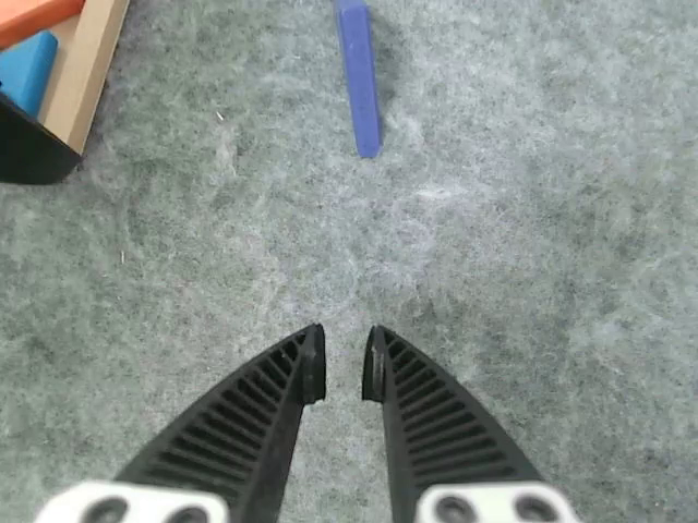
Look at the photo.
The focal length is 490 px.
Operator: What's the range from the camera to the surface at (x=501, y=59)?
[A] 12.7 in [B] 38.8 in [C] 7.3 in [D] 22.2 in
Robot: [C]
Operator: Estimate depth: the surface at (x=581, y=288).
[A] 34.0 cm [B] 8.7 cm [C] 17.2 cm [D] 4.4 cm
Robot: [C]
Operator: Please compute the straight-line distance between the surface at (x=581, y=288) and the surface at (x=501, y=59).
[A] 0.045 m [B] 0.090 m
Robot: [B]
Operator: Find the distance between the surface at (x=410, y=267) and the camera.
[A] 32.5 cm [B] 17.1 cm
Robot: [B]
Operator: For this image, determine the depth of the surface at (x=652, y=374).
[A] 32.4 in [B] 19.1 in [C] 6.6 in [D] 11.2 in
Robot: [C]
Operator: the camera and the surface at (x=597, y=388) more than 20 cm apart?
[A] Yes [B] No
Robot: [B]
